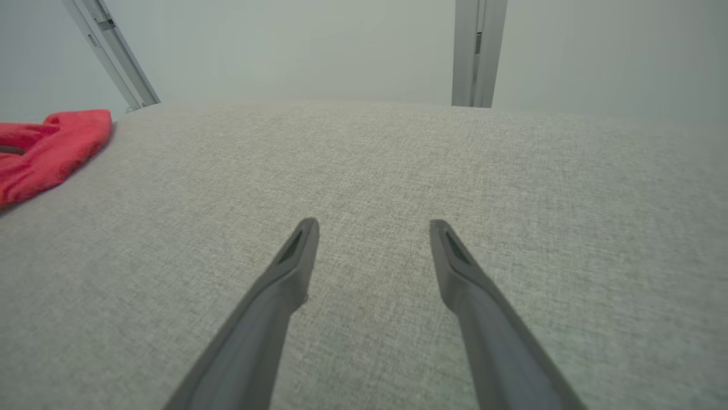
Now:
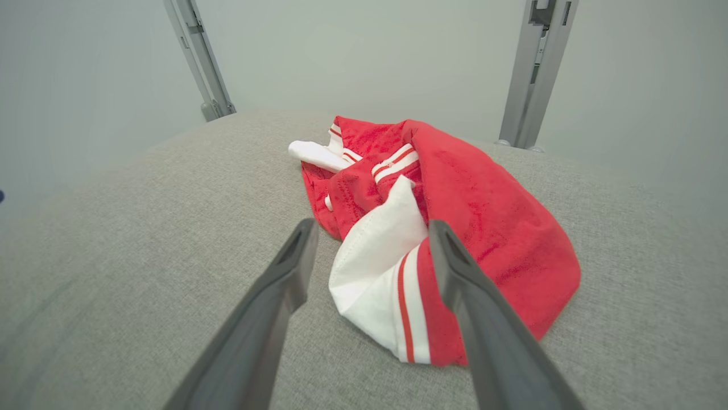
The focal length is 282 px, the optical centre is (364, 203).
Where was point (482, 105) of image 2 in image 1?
[427, 72]
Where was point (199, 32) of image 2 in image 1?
[111, 27]
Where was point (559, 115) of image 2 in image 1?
[513, 73]
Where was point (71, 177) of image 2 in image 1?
out of view
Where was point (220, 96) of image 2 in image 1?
[148, 97]
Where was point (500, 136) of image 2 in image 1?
[452, 106]
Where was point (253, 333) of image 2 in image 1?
on the gripper
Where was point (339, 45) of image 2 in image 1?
[261, 21]
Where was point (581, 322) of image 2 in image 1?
hidden
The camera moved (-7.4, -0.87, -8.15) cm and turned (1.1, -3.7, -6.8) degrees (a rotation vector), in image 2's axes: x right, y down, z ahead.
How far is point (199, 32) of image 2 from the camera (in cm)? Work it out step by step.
Match in image 1: (111, 27)
Lens distortion: too large to triangulate
Depth ~ 93.1 cm
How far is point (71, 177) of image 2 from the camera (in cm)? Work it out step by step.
Match in image 1: out of view, so can't triangulate
Depth ~ 74.5 cm
